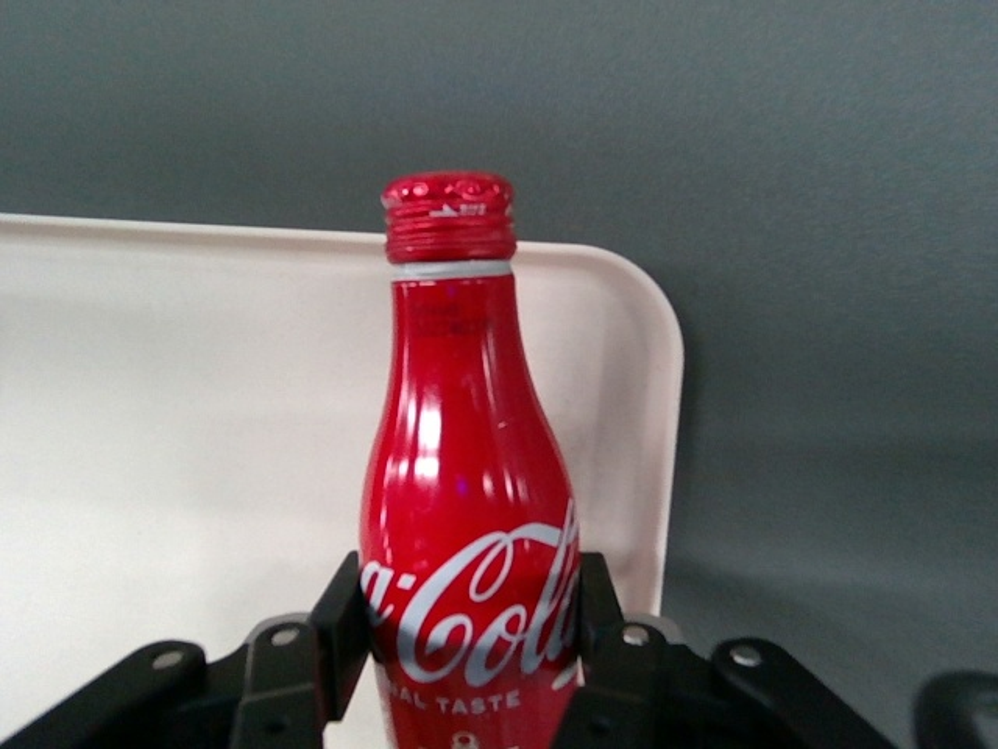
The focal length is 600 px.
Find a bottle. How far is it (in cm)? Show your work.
Position in the image: (470, 529)
Edge pixels: (370, 460), (560, 460)
Size in the image = 560 - 370 = 190 px
True size ~ 3.9 cm
Depth = focal length * true size / size in the image = 600 * 3.9 / 190 = 12.3 cm
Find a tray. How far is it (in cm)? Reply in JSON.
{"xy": [195, 370], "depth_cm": 22.4}
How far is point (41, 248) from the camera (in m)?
0.235
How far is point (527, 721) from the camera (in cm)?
12.3
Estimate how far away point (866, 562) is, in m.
0.188
